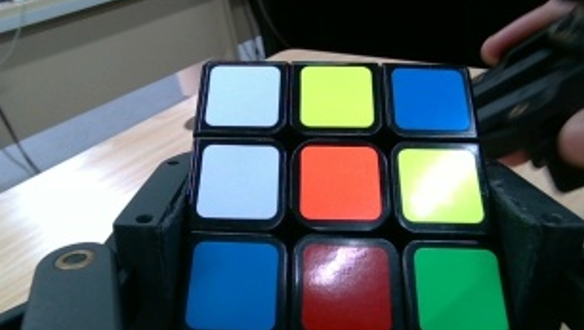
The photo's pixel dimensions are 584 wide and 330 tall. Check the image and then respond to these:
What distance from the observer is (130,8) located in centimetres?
156.9

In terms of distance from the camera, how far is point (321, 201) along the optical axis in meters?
0.09

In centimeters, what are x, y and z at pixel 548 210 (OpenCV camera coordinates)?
(4.7, 0.8, 7.6)

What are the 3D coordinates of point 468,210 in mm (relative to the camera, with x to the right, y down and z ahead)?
(36, 9, 85)

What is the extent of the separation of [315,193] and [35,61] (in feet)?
5.22

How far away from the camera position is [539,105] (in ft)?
0.53

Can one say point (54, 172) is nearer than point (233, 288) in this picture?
No

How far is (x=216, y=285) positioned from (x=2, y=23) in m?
1.56

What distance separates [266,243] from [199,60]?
1.89 metres

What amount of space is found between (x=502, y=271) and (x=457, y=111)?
0.04 meters

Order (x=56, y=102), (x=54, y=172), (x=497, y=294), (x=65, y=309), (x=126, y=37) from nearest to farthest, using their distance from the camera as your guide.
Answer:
(x=65, y=309), (x=497, y=294), (x=54, y=172), (x=56, y=102), (x=126, y=37)

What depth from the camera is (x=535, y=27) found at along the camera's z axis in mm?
217

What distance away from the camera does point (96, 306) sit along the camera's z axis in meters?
0.06

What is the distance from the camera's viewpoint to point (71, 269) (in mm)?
68

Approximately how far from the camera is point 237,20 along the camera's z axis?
6.352 feet

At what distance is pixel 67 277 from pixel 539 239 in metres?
0.08

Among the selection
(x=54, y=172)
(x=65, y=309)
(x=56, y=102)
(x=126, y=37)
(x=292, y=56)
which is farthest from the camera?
(x=126, y=37)

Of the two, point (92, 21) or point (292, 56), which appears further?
point (92, 21)

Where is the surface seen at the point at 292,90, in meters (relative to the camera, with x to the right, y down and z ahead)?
(0.000, -0.017, 0.095)

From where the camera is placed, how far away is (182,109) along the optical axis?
0.55 metres

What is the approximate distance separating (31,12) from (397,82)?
61.94 inches

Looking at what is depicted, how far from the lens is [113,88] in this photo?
1.60 meters

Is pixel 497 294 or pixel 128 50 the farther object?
pixel 128 50
